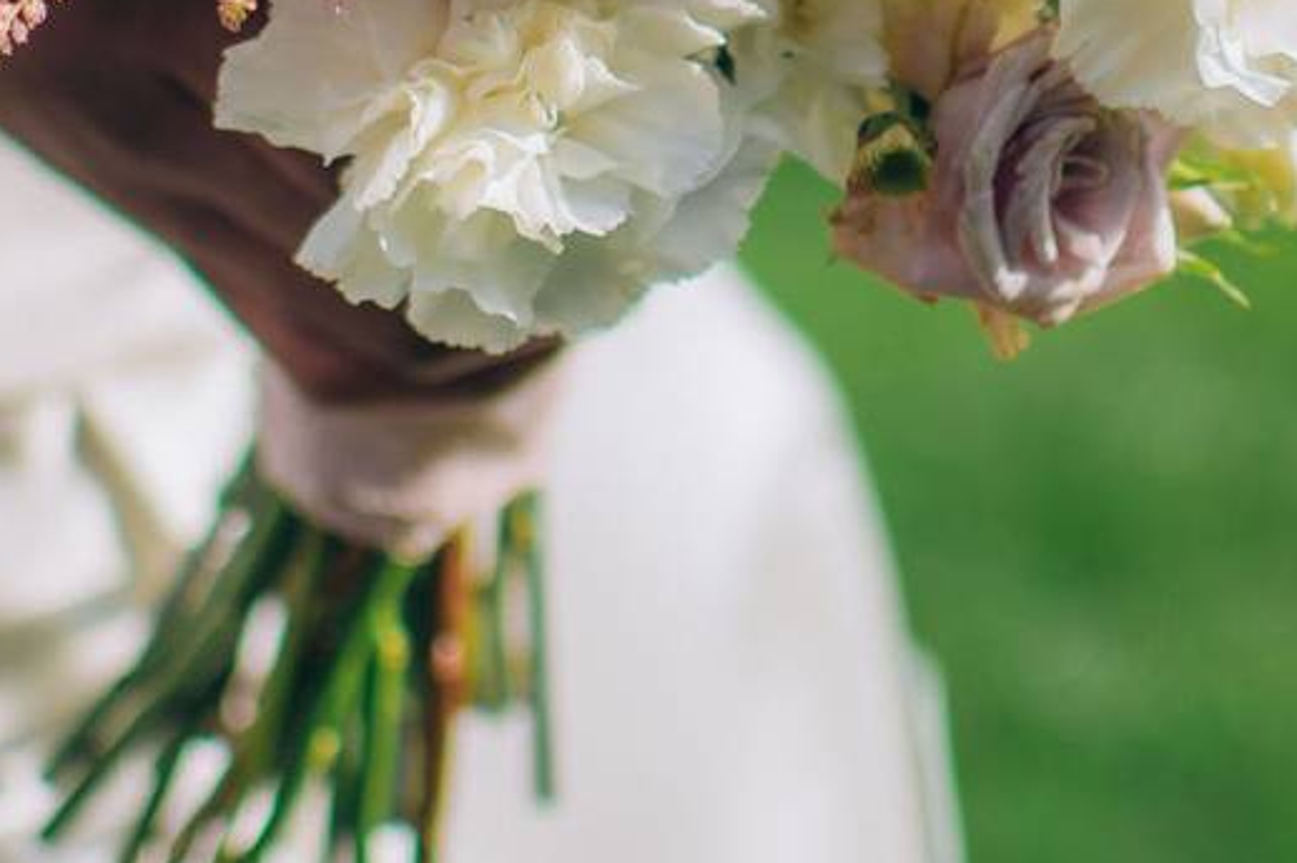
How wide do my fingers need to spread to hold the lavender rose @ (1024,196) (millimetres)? Probably around 52 mm.
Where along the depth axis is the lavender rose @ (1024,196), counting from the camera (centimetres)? 62.4 cm or so.
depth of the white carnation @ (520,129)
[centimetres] Roughly 59.8 cm.
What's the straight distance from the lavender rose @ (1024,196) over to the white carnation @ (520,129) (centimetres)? roughly 8.0 cm
